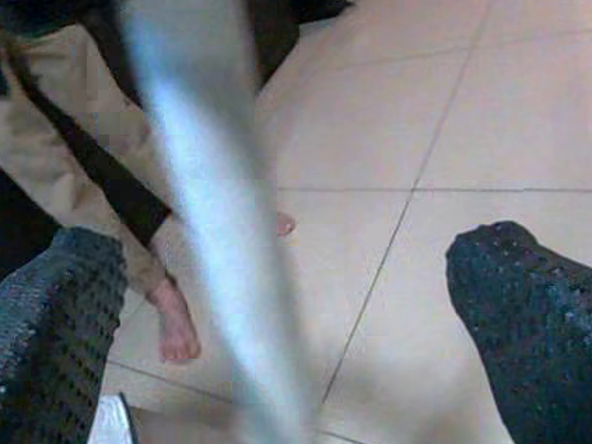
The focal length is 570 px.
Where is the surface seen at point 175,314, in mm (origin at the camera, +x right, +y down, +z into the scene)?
(-241, 183, 1114)

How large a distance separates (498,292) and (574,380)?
19mm

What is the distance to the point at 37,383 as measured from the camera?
65 mm

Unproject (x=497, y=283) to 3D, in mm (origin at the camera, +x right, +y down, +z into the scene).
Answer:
(31, 9, 89)

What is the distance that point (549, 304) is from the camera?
7.7 centimetres

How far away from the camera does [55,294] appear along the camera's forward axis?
74 millimetres

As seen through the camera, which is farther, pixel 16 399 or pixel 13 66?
pixel 13 66

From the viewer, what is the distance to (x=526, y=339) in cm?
8.2

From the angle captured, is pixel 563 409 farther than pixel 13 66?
No

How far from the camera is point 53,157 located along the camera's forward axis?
0.987m

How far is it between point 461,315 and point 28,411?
2.81 inches

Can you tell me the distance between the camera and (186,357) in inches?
42.21

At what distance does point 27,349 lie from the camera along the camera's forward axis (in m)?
0.064

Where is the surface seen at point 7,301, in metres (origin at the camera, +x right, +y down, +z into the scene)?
(-0.038, 0.010, 0.072)

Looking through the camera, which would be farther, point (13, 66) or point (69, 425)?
point (13, 66)

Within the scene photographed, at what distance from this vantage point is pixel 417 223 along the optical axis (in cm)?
108.7

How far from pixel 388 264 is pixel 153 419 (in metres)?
0.722

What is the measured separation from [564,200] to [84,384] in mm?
1011

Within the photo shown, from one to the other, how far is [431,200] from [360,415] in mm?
433

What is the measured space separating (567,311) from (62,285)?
0.068 m

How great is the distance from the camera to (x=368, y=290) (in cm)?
103.4
